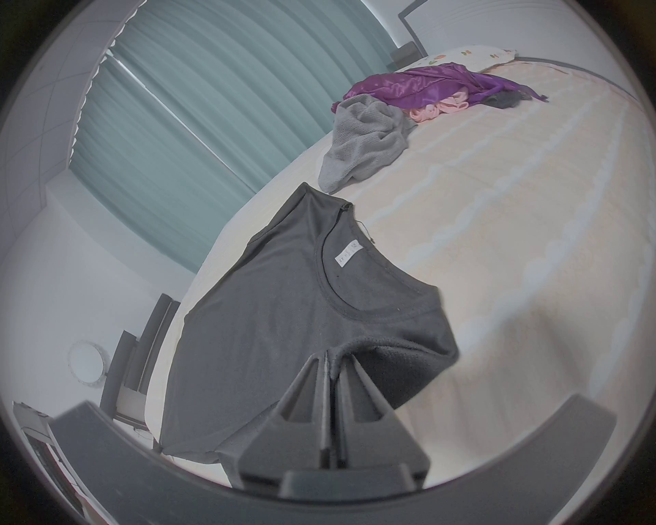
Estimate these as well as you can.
What's the range from the camera to the spot at pixel <198, 256> in cm? No need to be exact.
200 centimeters
which is deeper the spot at pixel <468, 330> or the spot at pixel <433, 189>
the spot at pixel <433, 189>
How far are the spot at pixel <198, 256> and the spot at pixel <411, 398> from each other in cm? No need to be exact.
259 centimeters
Now find how far the spot at pixel <351, 98> is from the spot at pixel <345, 245>. In cm, please. No need to be exact.
29 centimeters
Give me the depth of the spot at pixel <300, 353>. In cm, please. No need to be exact.
15 centimeters
